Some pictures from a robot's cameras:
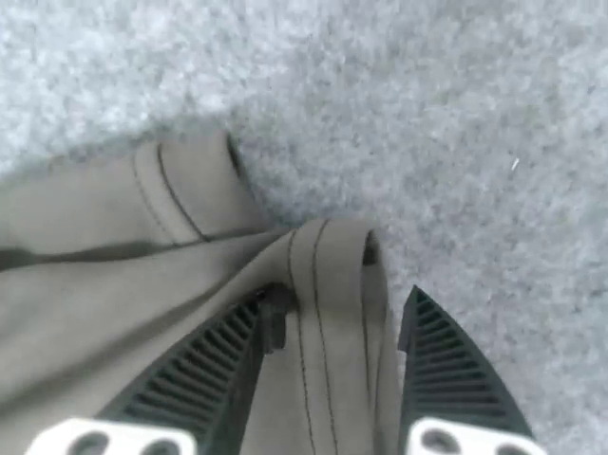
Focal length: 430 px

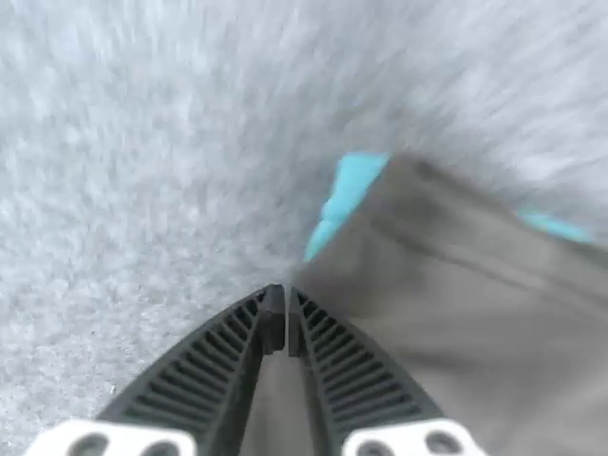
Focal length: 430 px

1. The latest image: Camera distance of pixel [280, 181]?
17.2cm
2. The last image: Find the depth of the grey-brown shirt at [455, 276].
16.8cm
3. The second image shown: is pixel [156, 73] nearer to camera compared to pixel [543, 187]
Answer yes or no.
yes
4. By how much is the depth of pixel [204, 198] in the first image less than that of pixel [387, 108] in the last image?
5.1cm
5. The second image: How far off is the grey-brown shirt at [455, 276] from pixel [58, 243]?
15.2cm
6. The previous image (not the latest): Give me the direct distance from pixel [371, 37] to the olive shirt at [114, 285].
10.8cm
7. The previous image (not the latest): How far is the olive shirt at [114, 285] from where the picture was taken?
13.3cm
